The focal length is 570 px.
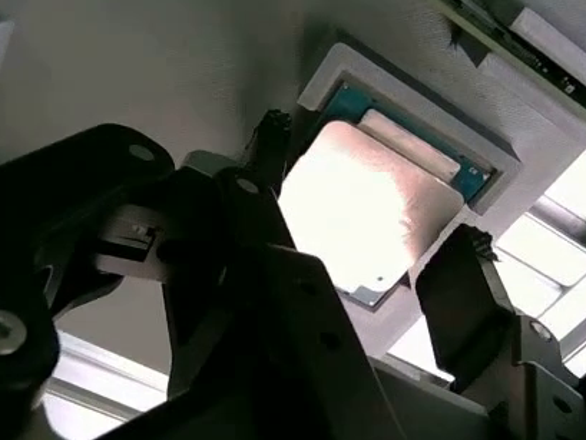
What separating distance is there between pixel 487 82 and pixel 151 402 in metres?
0.17

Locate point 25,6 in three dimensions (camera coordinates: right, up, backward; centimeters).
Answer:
(-6.4, 5.1, -14.1)

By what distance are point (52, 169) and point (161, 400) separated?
155mm

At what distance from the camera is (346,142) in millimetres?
137

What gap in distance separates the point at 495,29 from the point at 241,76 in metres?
0.06

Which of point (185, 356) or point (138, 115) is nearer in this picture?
point (185, 356)

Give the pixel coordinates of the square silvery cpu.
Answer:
(363, 205)

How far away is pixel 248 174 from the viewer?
11.7cm

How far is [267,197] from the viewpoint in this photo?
110 mm

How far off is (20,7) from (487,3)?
11.1 centimetres

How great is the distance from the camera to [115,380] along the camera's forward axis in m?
0.22

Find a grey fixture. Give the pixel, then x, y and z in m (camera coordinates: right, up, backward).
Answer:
(156, 10), at (-0.032, 0.050, -0.139)

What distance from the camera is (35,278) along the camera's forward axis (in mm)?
73

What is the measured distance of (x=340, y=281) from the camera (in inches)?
6.34

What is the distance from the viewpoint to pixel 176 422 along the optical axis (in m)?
0.07

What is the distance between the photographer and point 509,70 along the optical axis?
0.384ft

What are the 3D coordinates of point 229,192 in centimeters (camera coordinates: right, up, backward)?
(-1.2, 0.5, -10.9)

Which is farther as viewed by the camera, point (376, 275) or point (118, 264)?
point (376, 275)

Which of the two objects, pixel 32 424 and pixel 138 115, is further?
pixel 138 115
